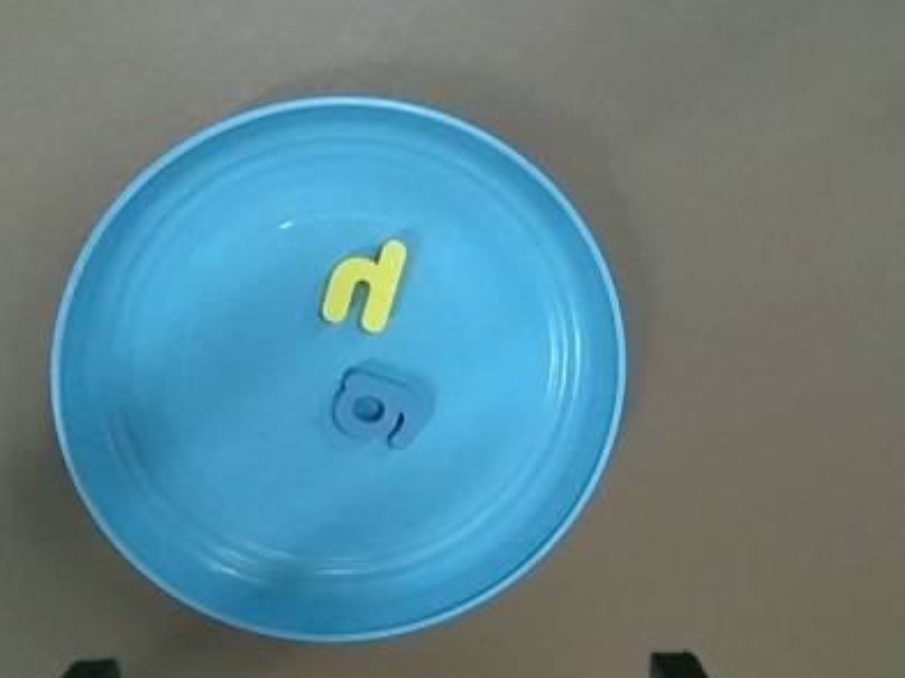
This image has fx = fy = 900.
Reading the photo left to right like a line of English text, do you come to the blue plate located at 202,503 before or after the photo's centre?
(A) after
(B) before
(B)
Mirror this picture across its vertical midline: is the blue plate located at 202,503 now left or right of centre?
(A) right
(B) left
(A)
